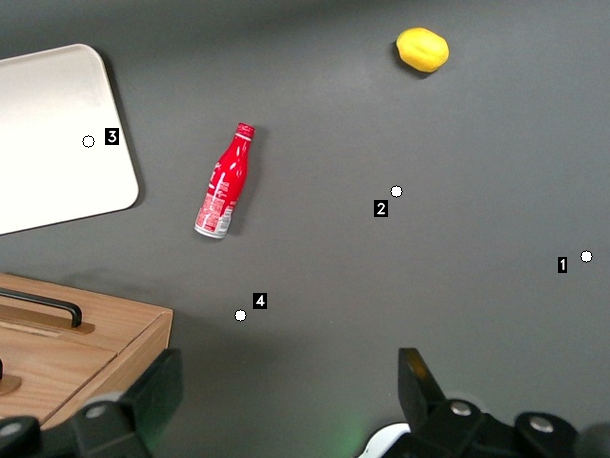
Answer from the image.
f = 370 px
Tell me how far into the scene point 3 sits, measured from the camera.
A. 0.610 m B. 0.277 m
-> A. 0.610 m
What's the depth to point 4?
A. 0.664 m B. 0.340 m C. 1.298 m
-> A. 0.664 m
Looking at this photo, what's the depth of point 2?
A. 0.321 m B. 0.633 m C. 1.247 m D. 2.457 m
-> B. 0.633 m
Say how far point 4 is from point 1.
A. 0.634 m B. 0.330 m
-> A. 0.634 m
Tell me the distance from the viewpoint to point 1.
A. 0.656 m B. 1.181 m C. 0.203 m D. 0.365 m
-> A. 0.656 m
